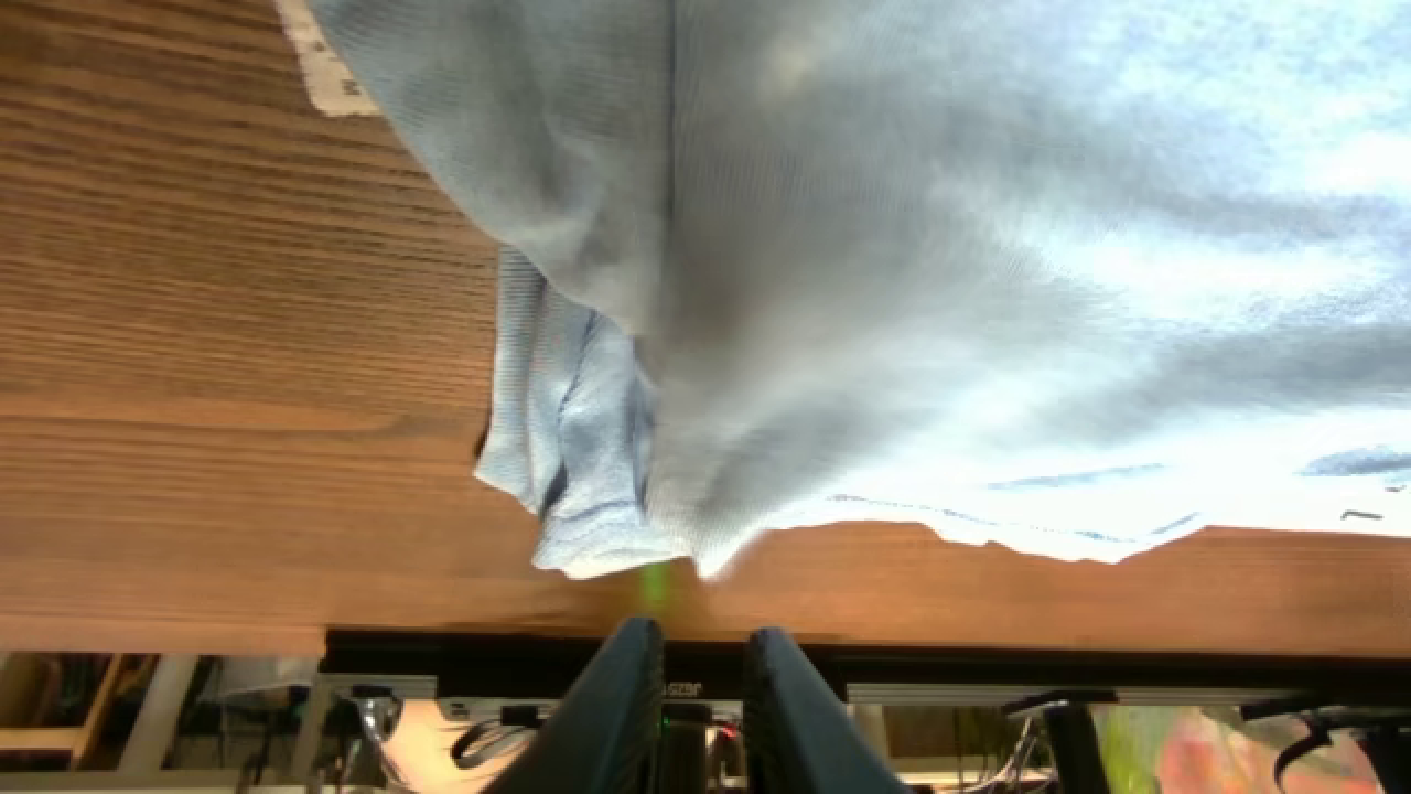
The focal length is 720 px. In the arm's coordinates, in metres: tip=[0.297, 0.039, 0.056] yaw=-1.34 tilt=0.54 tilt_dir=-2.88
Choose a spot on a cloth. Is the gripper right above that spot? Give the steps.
Cloth: pixel (966, 250)
Going straight down, the gripper lands at: (699, 279)
Error right in the picture ≈ 0.039 m
Error up in the picture ≈ 0.024 m
Picture right, in the arm's axes = (cos(yaw), sin(yaw)) = (cos(-1.34), sin(-1.34)) = (0.229, -0.973)
Picture up, in the arm's axes = (-sin(yaw), cos(yaw)) = (0.973, 0.229)
Move = error right * picture right + error up * picture up = 0.039 * (0.229, -0.973) + 0.024 * (0.973, 0.229) = (0.032, -0.032) m
New position = tip + move = (0.297, 0.039) + (0.032, -0.032) = (0.329, 0.007) m
Distance to move = sqrt(0.032^2 + (-0.032)^2) = 0.045 m
Lined up (within 0.02 m)? 0.045 >= 0.02, so no
